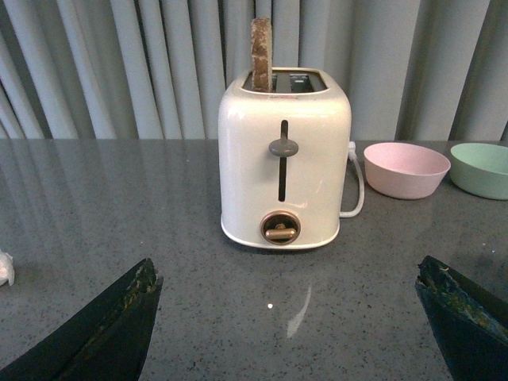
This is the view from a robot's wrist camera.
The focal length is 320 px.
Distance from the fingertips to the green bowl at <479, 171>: 44.4cm.
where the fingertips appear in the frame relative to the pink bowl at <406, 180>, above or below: Below.
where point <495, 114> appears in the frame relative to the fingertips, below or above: Above.
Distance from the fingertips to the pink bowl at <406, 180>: 37.1cm.
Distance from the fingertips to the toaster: 18.2cm.
